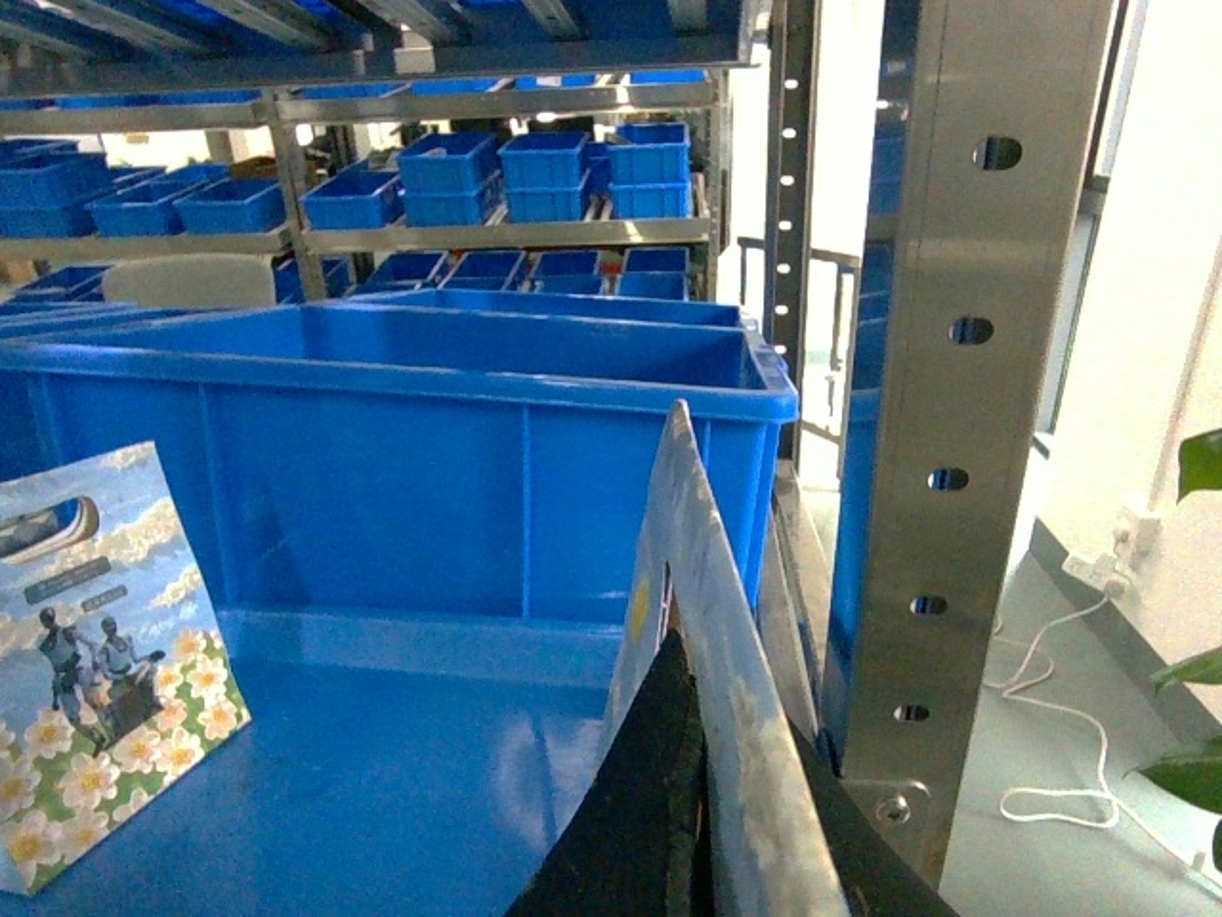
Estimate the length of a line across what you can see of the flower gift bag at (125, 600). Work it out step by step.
Real size ≈ 16.4 cm
Opposite edges: (125, 449), (125, 820)
Size in pixels = 820 - 449 = 371 px
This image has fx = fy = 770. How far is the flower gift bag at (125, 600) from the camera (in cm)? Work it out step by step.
Depth = focal length * real size / size in pixels = 770 * 16.4 / 371 = 34.0 cm
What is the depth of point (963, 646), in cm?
27.8
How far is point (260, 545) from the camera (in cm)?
46.2
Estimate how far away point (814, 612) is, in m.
0.510
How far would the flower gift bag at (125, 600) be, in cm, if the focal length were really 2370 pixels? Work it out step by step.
Depth = focal length * real size / size in pixels = 2370 * 16.4 / 371 = 104.8 cm
